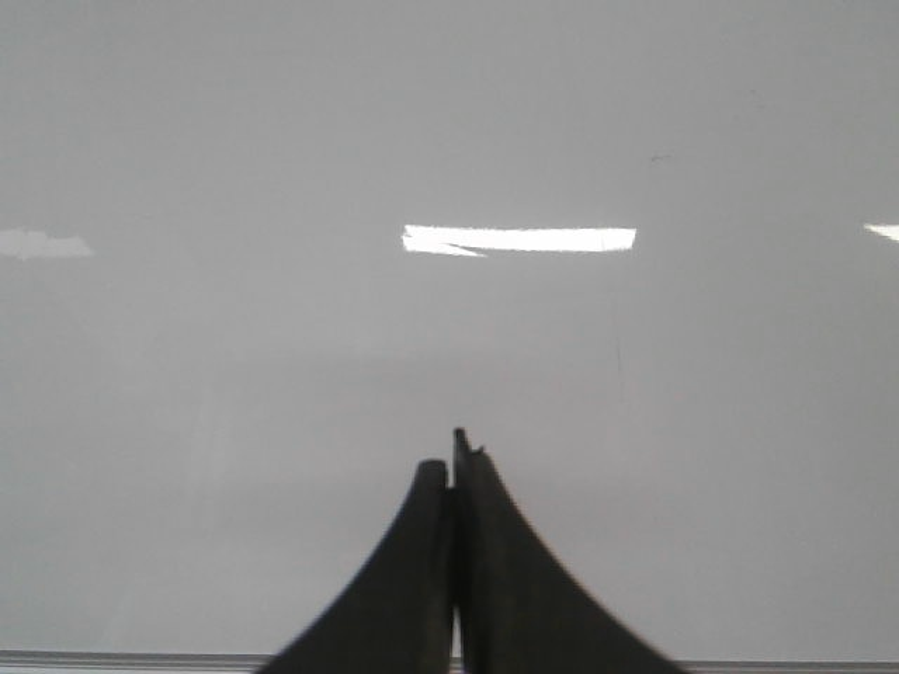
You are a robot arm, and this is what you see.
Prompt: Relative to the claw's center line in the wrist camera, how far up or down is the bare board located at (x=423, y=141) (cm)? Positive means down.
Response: -3.5

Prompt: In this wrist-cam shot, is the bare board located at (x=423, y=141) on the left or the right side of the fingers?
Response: left

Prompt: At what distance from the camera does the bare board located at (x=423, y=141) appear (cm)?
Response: 33.4

